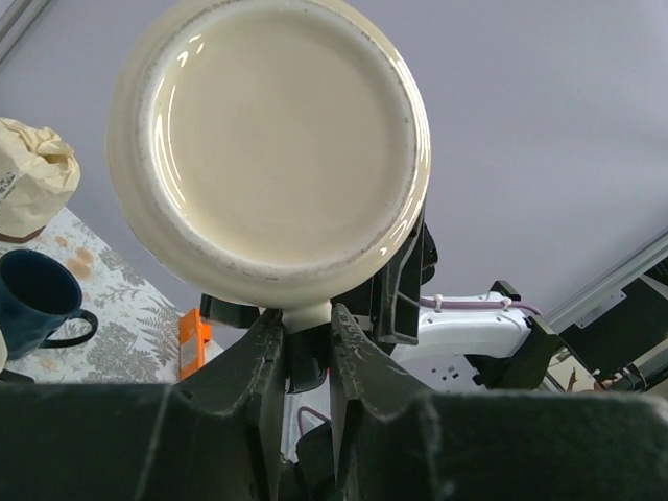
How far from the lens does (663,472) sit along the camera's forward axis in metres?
0.031

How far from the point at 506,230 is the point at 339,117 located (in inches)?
31.26

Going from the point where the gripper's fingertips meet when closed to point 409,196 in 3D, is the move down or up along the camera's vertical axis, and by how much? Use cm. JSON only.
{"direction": "up", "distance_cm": 3.3}

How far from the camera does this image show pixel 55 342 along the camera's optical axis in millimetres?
480

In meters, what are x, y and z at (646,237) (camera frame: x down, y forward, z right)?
(-0.024, 0.859, 0.581)

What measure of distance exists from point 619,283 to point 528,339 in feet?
1.613

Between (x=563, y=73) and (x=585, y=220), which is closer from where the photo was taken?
(x=563, y=73)

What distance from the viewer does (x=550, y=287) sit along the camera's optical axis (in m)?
0.883

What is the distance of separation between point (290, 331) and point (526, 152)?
778 mm

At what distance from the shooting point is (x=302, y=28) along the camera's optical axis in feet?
0.347

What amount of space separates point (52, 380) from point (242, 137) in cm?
50.1

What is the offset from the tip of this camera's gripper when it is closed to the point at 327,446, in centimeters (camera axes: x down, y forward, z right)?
(23.4, 42.9, 0.0)

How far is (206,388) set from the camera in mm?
75

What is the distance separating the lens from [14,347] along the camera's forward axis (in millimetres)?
436

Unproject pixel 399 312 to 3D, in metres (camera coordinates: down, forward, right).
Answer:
(0.037, 0.269, 0.038)

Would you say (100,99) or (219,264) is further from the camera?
(100,99)

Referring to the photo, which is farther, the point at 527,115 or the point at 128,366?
the point at 527,115

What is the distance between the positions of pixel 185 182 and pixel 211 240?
15 mm

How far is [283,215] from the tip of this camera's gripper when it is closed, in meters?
0.051

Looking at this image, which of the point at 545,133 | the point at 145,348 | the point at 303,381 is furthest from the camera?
the point at 545,133

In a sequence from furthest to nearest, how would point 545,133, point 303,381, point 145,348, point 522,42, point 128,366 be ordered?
point 545,133 → point 522,42 → point 145,348 → point 128,366 → point 303,381

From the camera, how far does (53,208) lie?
57.1 cm

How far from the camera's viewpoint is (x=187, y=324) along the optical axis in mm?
742

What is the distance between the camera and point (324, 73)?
4.27 inches

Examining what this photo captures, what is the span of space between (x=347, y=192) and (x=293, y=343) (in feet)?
0.146

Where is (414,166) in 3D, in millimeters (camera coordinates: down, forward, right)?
(-21, 113, 20)

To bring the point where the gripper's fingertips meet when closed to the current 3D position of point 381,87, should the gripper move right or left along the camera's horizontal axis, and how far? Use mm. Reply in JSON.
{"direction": "right", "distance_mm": 21}
